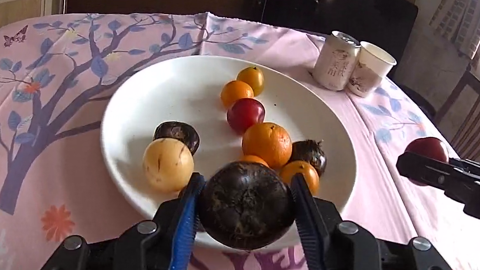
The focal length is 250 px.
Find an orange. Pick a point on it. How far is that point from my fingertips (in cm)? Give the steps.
Where the fingertips would meet: at (246, 183), depth ≈ 13.1 cm
Orange: at (269, 141), depth ≈ 22.1 cm
Forward = object depth - fingertip depth = 22.1 - 13.1 = 9.0 cm
Right of the fingertips ≈ 2.0 cm
Down from the fingertips ≈ -1.4 cm
Distance = √(forward² + right² + down²) = √(9.0² + 2.0² + (-1.4)²) = 9.3 cm
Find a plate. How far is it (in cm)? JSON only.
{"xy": [179, 89], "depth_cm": 29.7}
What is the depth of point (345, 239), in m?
0.069
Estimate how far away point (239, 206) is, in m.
0.097
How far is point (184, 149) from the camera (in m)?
0.188
